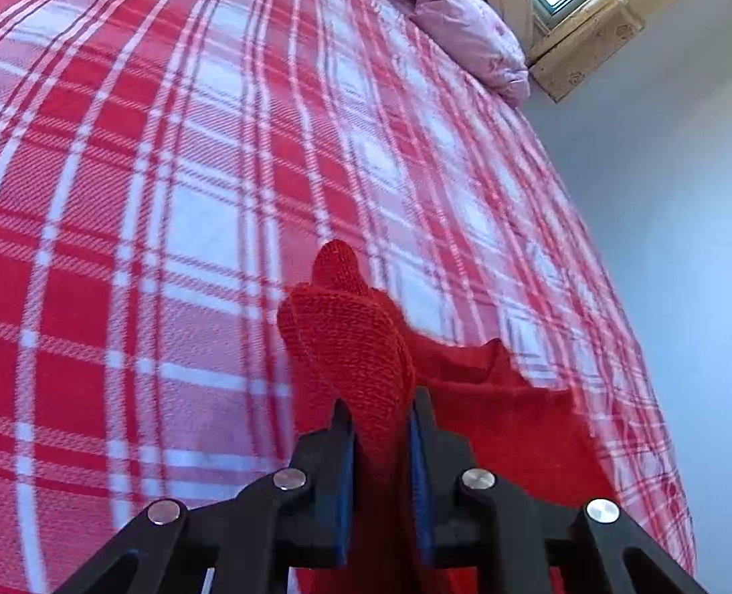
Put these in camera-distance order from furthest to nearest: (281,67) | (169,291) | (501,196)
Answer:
(501,196)
(281,67)
(169,291)

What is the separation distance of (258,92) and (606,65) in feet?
6.350

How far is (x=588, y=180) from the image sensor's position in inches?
73.40

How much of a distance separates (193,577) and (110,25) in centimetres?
37.4

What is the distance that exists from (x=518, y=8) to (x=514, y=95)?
1.601 feet

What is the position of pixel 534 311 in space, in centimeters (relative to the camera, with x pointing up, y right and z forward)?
(-1.7, 19.5, 44.9)

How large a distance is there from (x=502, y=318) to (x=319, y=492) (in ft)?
1.125

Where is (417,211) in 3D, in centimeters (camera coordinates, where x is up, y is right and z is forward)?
(8.1, 4.9, 38.2)

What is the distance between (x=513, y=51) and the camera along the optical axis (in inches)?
43.66

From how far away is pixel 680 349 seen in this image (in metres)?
1.347

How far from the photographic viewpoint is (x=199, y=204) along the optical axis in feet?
0.703

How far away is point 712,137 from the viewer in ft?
4.330

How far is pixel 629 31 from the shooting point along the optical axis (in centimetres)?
123.3

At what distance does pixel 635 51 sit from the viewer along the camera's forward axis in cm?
139.8

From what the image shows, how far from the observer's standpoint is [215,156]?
0.787 feet

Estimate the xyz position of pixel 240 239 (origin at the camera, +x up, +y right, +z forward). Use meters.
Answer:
(0.032, -0.070, 0.222)

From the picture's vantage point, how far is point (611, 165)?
1.771m

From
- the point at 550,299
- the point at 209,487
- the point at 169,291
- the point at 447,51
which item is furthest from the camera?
the point at 447,51

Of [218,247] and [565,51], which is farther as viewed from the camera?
[565,51]

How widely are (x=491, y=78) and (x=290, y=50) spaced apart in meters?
0.885

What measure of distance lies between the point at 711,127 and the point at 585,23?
0.830 meters

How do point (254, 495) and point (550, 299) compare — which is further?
point (550, 299)

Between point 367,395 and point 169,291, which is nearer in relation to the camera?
point 367,395
